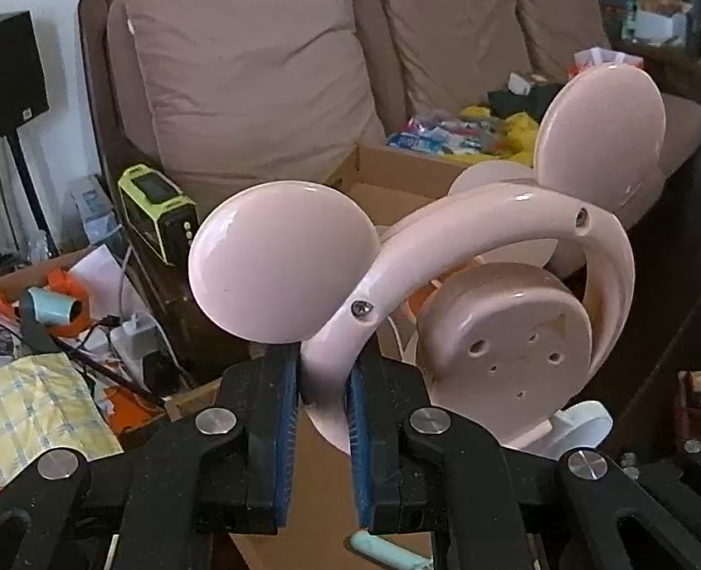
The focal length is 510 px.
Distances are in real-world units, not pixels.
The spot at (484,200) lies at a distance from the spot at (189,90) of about 92.2 cm.
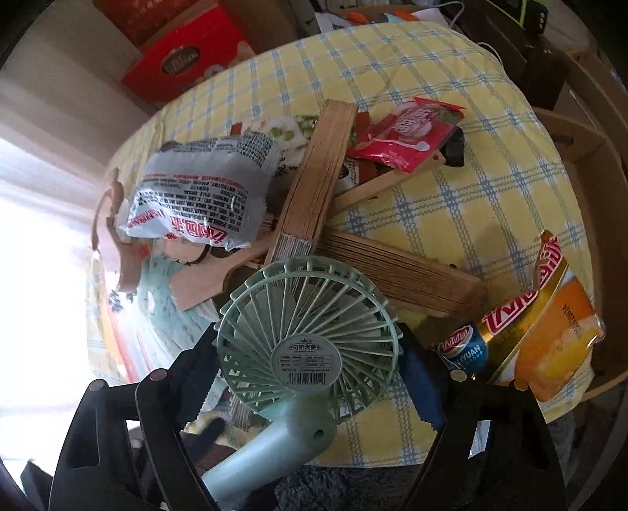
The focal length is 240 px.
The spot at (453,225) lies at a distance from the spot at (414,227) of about 2.5 cm.
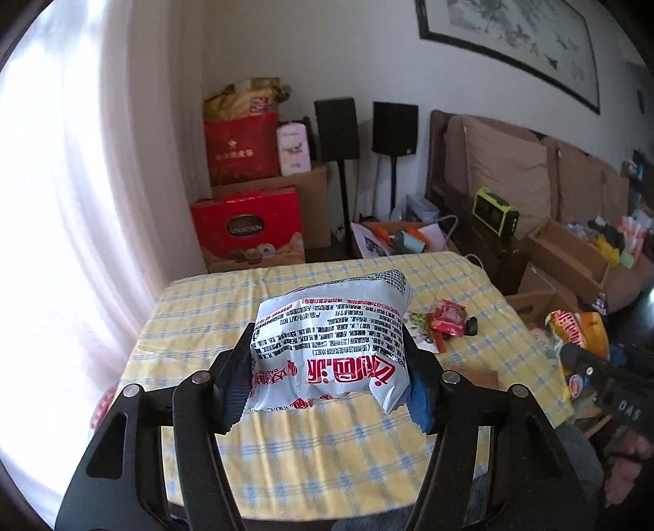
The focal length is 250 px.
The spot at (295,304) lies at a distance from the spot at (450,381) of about 6.4 cm.
